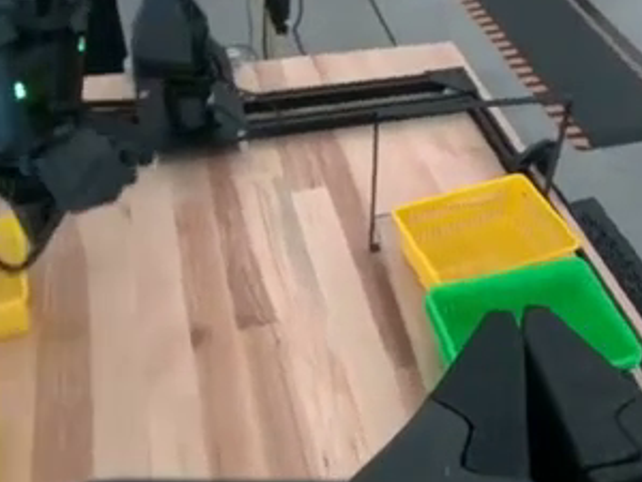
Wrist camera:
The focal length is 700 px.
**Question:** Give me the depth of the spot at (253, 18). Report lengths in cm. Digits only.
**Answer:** 179.4

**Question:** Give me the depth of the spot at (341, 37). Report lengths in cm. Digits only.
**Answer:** 271.1

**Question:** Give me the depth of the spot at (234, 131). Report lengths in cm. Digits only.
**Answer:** 88.2

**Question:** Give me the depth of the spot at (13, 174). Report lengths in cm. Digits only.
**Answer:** 57.9

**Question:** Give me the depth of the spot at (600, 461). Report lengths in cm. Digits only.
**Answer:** 6.1

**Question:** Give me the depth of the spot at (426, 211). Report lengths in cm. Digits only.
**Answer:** 69.0

